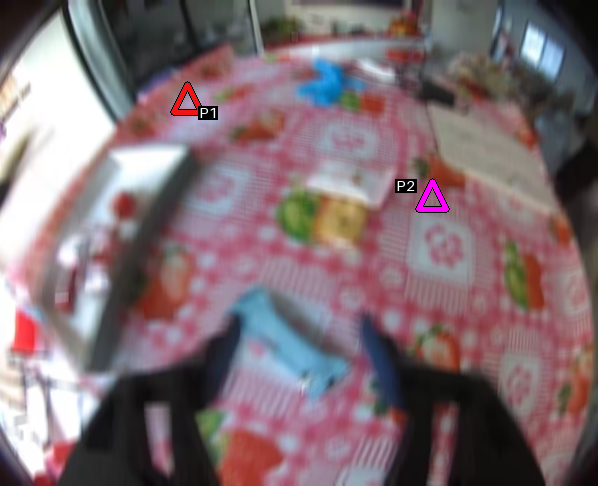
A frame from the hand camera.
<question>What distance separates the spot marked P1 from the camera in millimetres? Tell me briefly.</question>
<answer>The spot marked P1 appears at a camera distance of 377mm.</answer>
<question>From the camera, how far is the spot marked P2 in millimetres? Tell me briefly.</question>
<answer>The z-distance from the camera to the spot marked P2 is 220mm.</answer>
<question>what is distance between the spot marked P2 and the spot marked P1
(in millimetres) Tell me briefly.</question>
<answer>From the spot marked P2 to the spot marked P1 it is 513mm.</answer>
